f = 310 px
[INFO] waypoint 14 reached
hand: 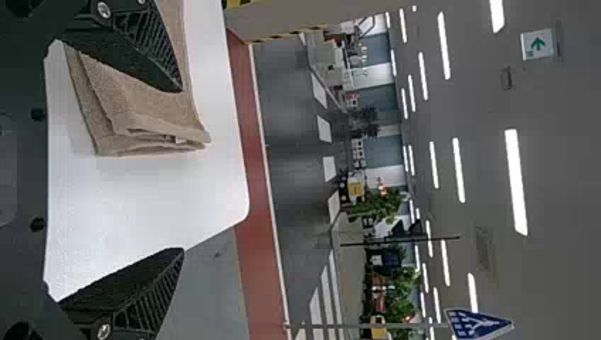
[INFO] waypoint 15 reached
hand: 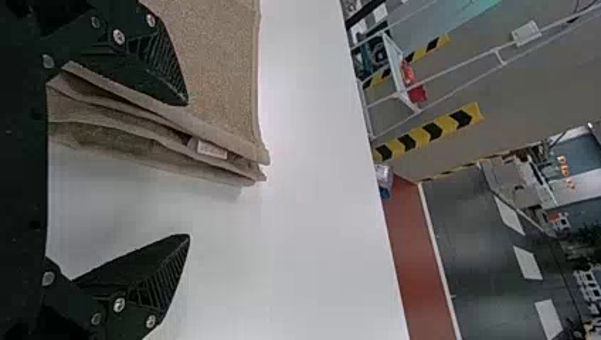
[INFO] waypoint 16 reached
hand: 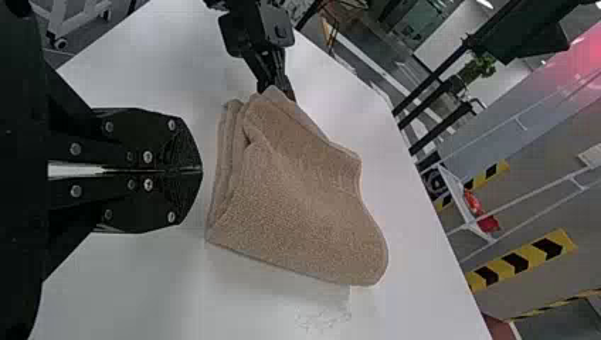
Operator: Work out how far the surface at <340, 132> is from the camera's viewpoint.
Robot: 57 centimetres.
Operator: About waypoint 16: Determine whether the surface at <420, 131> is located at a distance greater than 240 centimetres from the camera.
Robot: Yes.
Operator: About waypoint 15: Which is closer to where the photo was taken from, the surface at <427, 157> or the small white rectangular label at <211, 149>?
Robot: The small white rectangular label at <211, 149>.
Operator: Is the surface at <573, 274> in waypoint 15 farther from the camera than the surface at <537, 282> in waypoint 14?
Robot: Yes.
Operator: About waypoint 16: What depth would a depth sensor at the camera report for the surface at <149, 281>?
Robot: 21 centimetres.
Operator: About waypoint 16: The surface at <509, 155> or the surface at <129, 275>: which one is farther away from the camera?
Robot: The surface at <509, 155>.
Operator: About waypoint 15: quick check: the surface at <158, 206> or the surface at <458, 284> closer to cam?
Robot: The surface at <158, 206>.
